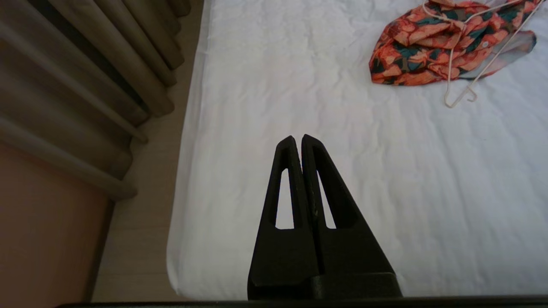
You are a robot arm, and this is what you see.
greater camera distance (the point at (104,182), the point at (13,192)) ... the point at (104,182)
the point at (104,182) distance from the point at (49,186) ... 19.0 centimeters
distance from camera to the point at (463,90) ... 61.4 centimeters
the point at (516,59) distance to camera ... 61.9 centimeters
